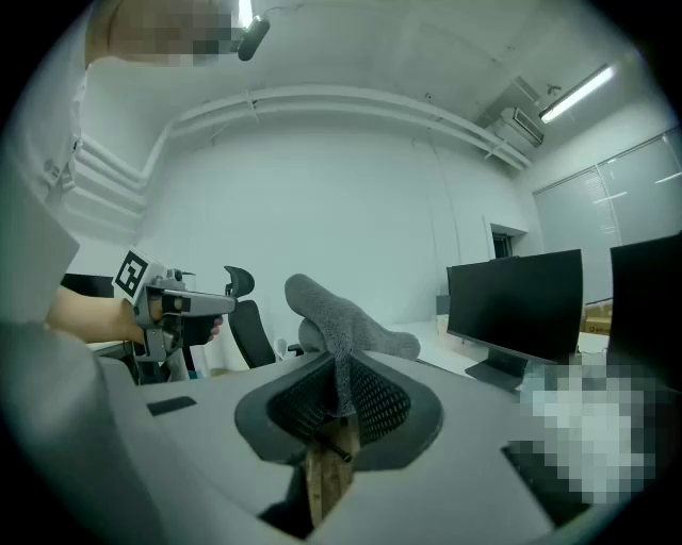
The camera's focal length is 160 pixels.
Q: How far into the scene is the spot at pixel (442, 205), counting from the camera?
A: about 150 cm
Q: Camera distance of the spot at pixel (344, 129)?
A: about 148 cm
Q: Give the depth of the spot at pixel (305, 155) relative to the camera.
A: about 139 cm
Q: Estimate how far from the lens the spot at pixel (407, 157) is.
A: about 152 cm
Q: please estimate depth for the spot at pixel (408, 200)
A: about 146 cm
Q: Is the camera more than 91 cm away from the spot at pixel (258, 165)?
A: yes
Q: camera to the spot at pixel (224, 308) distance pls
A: about 20 cm
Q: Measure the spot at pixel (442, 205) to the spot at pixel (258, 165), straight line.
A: about 194 cm
